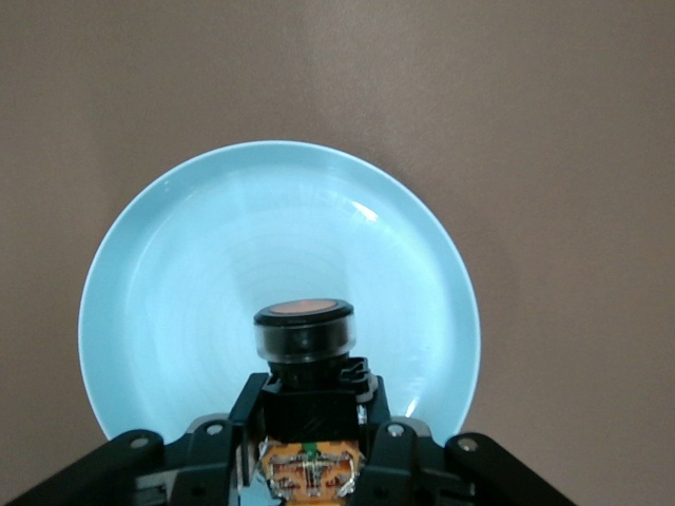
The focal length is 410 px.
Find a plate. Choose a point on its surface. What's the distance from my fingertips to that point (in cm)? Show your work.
Where the fingertips would meet: at (315, 412), depth ≈ 16.4 cm
Plate: at (254, 226), depth ≈ 20.0 cm
Ahead = object depth − fingertip depth = 20.0 − 16.4 = 3.6 cm
Right of the fingertips ≈ -3.2 cm
Down from the fingertips ≈ -7.8 cm
Total distance = √(ahead² + right² + down²) = √(3.6² + (-3.2)² + (-7.8)²) = 9.2 cm
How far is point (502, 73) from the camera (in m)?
0.198
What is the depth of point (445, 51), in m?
0.198
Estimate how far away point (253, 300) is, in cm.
20.3
